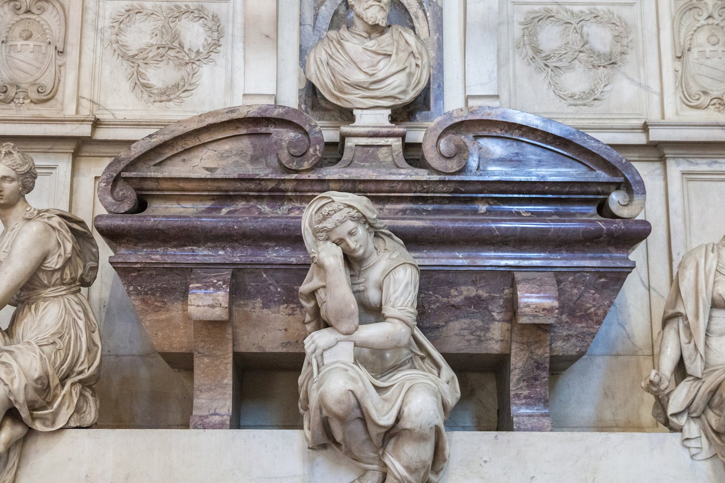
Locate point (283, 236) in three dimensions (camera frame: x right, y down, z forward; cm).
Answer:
(-43, -2, 646)

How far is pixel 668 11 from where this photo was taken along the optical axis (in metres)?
8.15

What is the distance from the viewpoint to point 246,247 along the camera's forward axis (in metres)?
6.51

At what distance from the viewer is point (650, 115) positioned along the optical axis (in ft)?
26.2

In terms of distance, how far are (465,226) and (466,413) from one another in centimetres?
143

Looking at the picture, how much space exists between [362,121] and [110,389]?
2.29 m

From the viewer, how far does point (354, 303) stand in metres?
5.72

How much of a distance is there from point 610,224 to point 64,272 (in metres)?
2.93

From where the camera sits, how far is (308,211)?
5909 mm

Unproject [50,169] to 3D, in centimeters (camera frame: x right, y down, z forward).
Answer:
(-201, -46, 774)

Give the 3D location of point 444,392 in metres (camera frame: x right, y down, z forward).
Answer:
(0.40, 0.73, 5.78)

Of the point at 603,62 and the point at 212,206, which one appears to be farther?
the point at 603,62

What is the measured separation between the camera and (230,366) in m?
6.46

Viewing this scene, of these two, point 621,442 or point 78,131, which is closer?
point 621,442

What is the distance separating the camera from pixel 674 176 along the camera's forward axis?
7.80m

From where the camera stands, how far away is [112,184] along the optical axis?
6.60 metres

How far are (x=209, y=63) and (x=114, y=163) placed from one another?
1678mm

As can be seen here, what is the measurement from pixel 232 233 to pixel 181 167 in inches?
22.3

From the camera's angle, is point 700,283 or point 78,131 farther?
point 78,131

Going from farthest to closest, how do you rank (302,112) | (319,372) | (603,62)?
(603,62), (302,112), (319,372)

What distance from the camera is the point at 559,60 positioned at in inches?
320

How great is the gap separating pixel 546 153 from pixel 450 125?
1.90ft

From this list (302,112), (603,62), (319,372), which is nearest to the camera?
(319,372)
